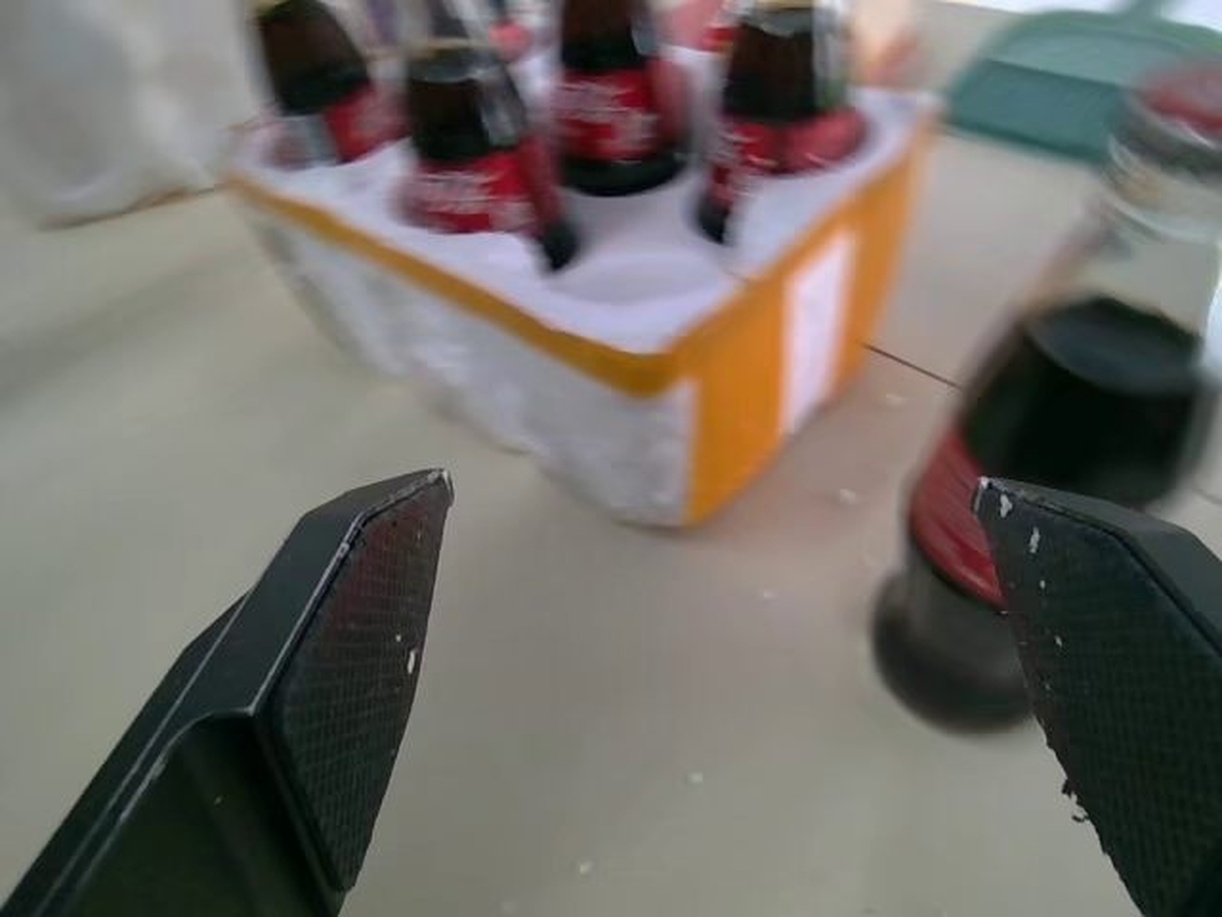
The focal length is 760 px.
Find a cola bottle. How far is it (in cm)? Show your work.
Pixel: (621, 96)
Endpoints: (556, 98), (684, 98)
Size in the image = 684 - 556 = 128 px
Actual size ≈ 5.1 cm
Depth = focal length * actual size / size in the image = 760 * 5.1 / 128 = 30.3 cm
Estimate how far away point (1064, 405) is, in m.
0.15
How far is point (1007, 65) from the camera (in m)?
0.48
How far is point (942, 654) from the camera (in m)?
0.21
